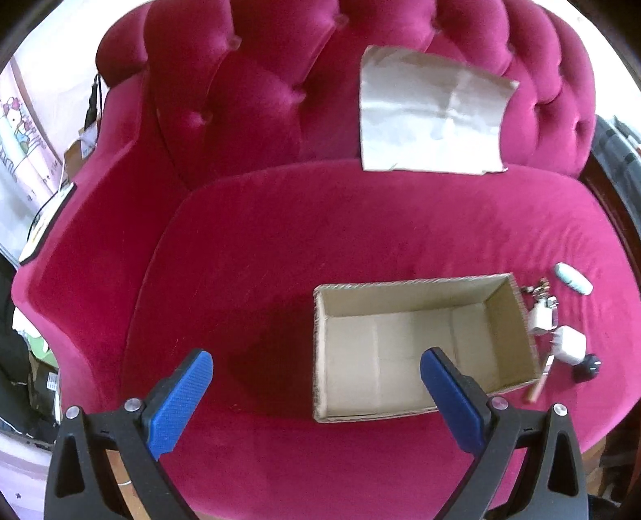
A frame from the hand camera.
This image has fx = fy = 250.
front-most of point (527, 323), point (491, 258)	Point (527, 323)
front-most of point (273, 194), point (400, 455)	Point (400, 455)
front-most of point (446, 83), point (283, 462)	Point (283, 462)
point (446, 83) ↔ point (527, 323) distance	15.4 inches
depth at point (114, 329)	10.7 inches
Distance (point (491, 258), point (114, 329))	22.2 inches
